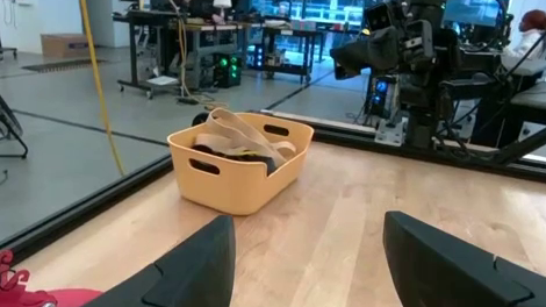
The along-axis distance from the fingertips to the workstation @ (x=273, y=219) works out to 31 centimeters.
In the photo, the workstation @ (x=273, y=219) is found to the left of the gripper.
